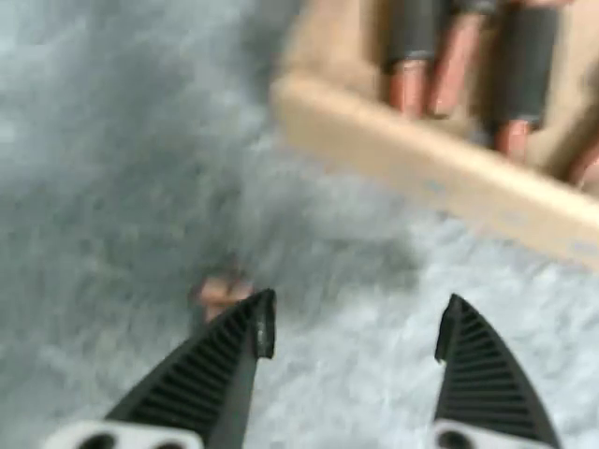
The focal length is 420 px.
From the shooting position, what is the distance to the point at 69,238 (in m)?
0.136

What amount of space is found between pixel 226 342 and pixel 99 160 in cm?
7.7

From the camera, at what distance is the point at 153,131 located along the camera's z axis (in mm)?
138

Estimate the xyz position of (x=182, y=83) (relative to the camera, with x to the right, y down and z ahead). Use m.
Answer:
(-0.042, -0.046, 0.138)

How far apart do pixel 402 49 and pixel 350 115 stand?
51mm

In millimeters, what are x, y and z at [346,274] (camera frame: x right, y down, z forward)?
(12, 16, 138)

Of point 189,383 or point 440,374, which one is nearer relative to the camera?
point 189,383

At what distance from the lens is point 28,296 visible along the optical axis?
0.442 feet

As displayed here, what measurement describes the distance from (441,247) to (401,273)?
1.6cm

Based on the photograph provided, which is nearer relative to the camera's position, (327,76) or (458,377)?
(458,377)

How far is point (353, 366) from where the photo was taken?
13.7cm

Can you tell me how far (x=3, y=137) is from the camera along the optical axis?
0.446ft

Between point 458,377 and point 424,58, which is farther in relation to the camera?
point 424,58

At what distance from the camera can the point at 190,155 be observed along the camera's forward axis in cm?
13.8

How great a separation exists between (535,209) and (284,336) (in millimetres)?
82

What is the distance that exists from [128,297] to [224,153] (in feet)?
0.182

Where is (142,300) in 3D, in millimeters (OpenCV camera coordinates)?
(-54, 24, 136)

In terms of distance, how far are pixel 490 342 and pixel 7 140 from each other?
15.5 cm

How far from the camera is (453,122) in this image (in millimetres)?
141

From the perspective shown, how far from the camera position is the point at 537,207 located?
0.096 m

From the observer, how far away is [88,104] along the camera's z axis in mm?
137
